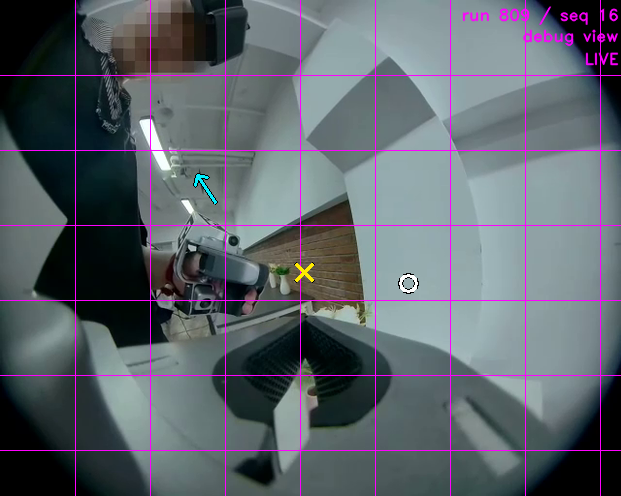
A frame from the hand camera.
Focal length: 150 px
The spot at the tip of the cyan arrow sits 2.29 m from the camera.
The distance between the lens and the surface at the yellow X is 1.28 m.
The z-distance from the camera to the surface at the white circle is 0.33 m.
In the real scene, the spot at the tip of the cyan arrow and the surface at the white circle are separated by 3.46 m, point to point.
